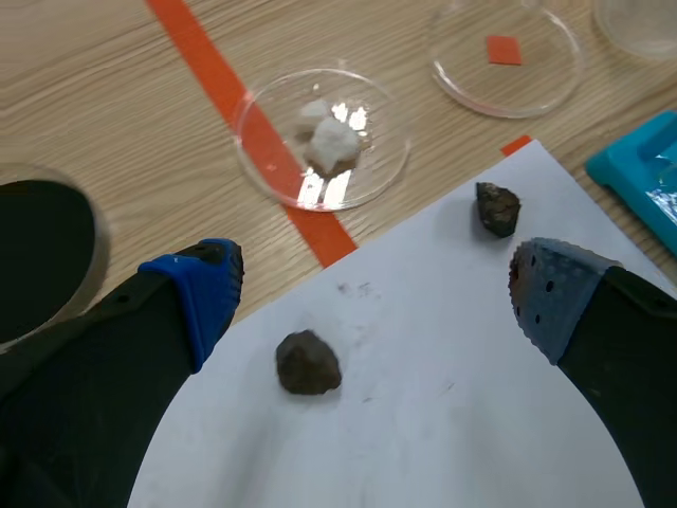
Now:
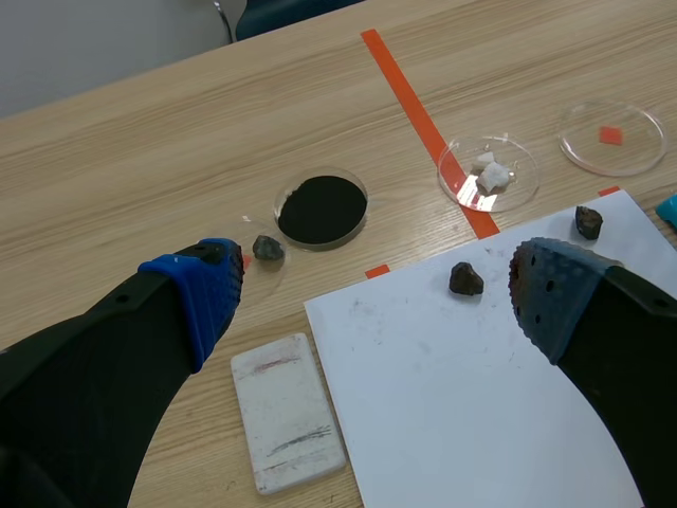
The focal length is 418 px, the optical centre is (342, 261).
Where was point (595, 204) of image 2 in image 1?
[500, 172]
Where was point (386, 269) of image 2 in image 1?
hidden
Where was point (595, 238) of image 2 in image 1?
[510, 234]
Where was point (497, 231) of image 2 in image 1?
[353, 246]
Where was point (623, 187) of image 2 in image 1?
[535, 137]
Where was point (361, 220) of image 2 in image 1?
[90, 268]
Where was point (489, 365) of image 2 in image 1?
out of view
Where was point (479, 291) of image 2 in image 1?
[334, 384]
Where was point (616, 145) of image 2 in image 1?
[513, 66]
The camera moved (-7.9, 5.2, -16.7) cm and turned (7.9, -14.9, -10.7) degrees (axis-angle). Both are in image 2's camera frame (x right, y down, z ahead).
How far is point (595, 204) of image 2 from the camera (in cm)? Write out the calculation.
Same point in image 1: (500, 172)
Lens distortion: small
With the camera's turn undone = (500, 172) rotated by (-7.9, 14.9, 10.7) degrees = (648, 268)
Shift in y = 268 - 204 = 64 px
Pixels from centre = 268 - 261 = 7 px
Depth = (focal length × move down - pixels from centre × move ahead) / shift = (418 × 5.2 - 7 × (-16.7)) / 64 = (2173.6 - (-116.9)) / 64 = 2290.5 / 64 = 35.8 cm
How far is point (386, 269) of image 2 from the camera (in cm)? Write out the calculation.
Same point in image 1: hidden, so can't triangulate
Depth ≈ 35.5 cm
